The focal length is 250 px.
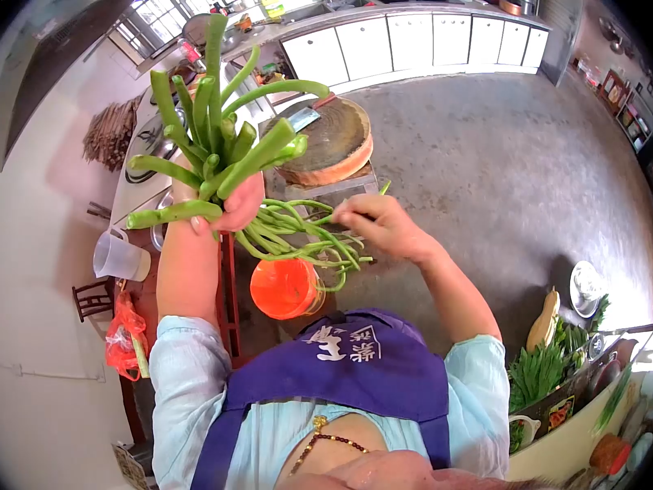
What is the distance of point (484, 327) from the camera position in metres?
0.303

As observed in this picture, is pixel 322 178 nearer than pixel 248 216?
No

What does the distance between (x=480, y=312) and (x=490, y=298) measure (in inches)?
43.72

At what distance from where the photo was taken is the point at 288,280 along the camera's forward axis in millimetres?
1252

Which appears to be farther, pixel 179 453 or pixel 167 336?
pixel 167 336

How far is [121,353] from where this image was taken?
2.627 ft

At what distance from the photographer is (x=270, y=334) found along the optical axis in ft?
4.724

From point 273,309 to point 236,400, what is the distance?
1.006 metres

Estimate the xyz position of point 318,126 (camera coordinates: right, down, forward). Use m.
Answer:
(-0.024, -0.425, 0.831)

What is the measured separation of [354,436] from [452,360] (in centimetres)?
21.4

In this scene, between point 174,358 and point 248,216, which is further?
point 174,358

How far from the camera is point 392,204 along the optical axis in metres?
0.311

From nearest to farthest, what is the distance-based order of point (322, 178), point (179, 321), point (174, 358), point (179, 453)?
point (179, 453), point (174, 358), point (179, 321), point (322, 178)

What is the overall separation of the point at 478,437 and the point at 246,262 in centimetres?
172.5

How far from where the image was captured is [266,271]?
1185 millimetres

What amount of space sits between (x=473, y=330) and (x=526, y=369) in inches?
38.03

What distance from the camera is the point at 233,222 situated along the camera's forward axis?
18.5cm

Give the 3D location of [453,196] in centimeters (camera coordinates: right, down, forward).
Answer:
(80.4, -31.4, 142.6)

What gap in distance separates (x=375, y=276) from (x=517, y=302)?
884 millimetres

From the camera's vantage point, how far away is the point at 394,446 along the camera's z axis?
0.538ft

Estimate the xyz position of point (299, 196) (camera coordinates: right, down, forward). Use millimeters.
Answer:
(-95, -176, 892)

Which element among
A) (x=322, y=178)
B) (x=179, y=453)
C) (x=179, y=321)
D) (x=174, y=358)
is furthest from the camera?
(x=322, y=178)

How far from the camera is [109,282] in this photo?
1.515 m
